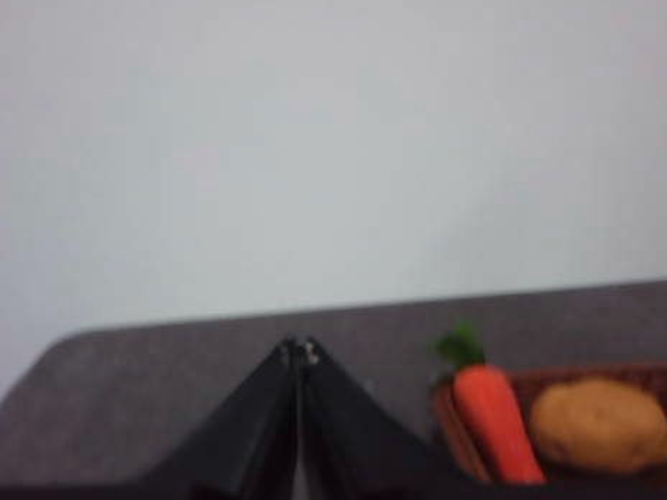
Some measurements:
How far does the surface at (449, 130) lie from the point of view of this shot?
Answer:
About 79.3 centimeters.
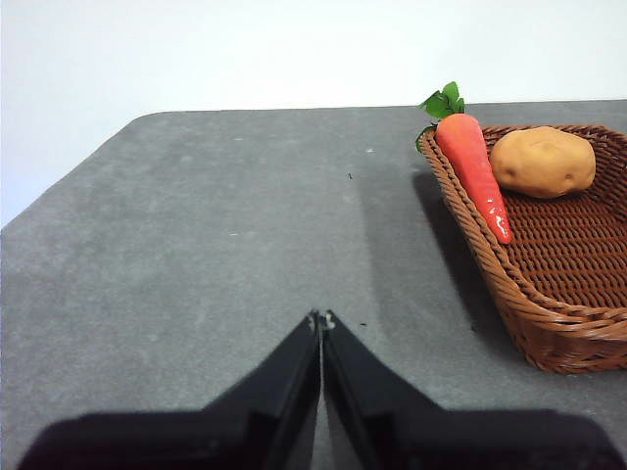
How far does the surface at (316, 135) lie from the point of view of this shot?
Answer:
About 63.7 centimeters.
